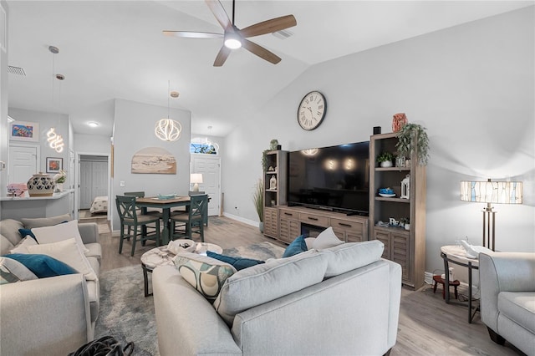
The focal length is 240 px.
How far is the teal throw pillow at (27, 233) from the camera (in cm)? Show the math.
Edges: (18, 229), (37, 241)
True span ≈ 21.8 cm
Span in the image = sqrt((37 - 18)^2 + (241 - 229)^2) = 22 px
Distance from the camera = focal length * true span / span in the image = 240 * 21.8 / 22 = 237.8 cm
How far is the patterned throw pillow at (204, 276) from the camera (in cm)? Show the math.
Edges: (174, 256), (219, 291)
True span ≈ 29.6 cm
Span in the image = sqrt((219 - 174)^2 + (291 - 256)^2) = 57 px
Distance from the camera = focal length * true span / span in the image = 240 * 29.6 / 57 = 124.6 cm
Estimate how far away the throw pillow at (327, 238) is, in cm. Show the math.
Edges: (312, 248), (333, 230)
True span ≈ 23.3 cm
Span in the image = sqrt((333 - 312)^2 + (248 - 230)^2) = 28 px
Distance from the camera = focal length * true span / span in the image = 240 * 23.3 / 28 = 199.7 cm
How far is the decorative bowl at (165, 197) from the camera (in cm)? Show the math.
Edges: (157, 197), (176, 196)
True span ≈ 36.4 cm
Span in the image = sqrt((176 - 157)^2 + (197 - 196)^2) = 19 px
Distance from the camera = focal length * true span / span in the image = 240 * 36.4 / 19 = 459.8 cm
